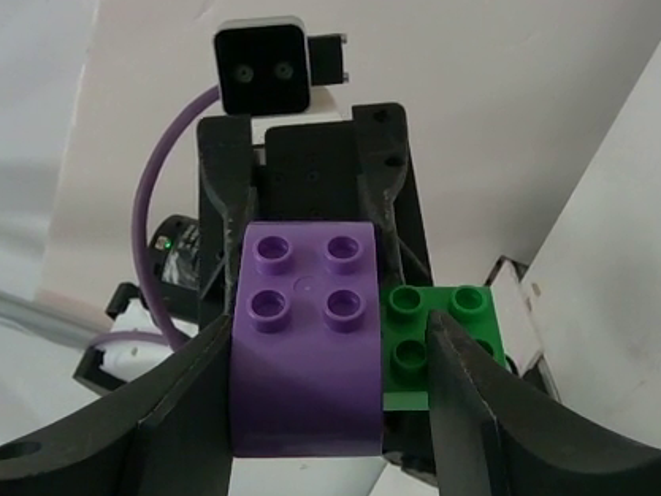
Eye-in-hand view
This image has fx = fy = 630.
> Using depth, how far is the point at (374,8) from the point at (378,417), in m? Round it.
0.60 m
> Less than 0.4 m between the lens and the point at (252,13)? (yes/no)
No
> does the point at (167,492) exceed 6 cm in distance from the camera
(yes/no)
Yes
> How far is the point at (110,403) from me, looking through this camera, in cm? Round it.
9 cm
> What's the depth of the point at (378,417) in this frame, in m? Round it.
0.13 m
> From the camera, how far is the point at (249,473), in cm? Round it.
103 cm
